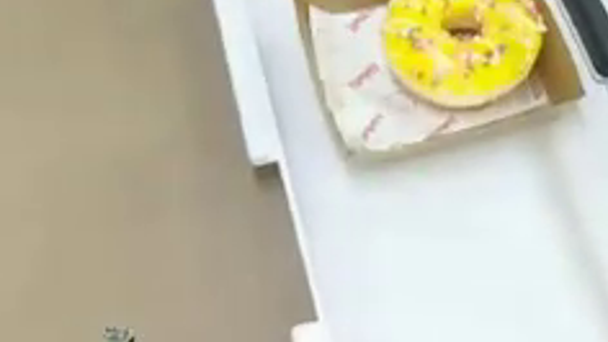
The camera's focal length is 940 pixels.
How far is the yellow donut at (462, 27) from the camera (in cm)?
55.1
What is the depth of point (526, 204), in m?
0.503
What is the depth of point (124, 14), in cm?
60.5
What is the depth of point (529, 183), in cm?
50.9
